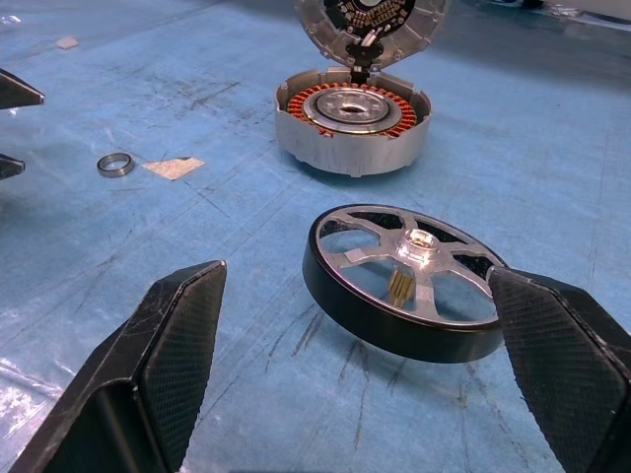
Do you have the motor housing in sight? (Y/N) Y.
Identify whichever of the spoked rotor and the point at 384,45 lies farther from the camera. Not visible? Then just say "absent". point at 384,45
